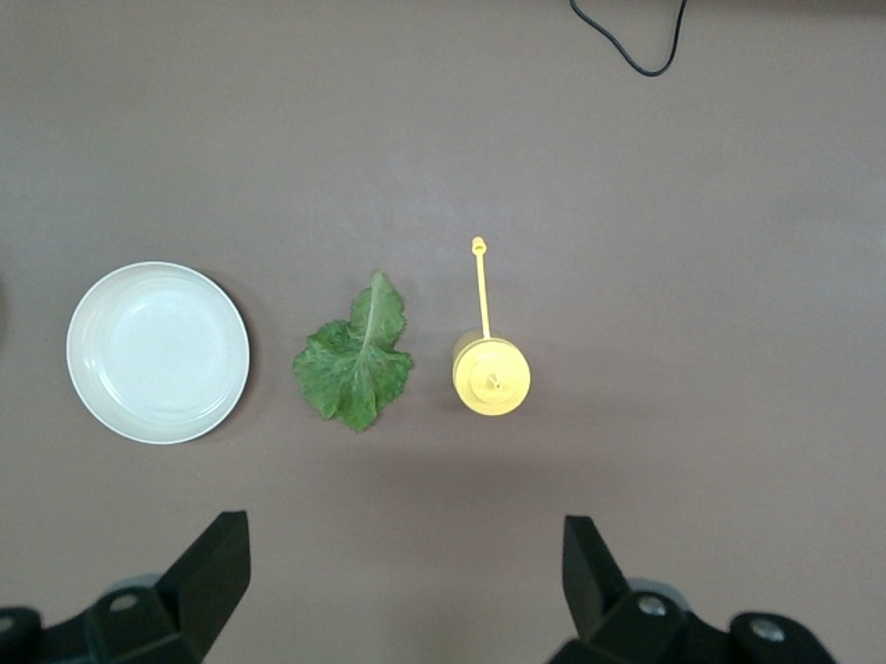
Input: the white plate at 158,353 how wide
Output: 20 centimeters
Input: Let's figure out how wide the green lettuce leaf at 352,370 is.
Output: 14 centimeters
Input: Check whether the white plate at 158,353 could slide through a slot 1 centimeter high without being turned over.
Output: No
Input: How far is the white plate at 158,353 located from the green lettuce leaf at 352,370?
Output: 22 centimeters
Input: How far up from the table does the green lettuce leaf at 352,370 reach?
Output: 2 centimeters
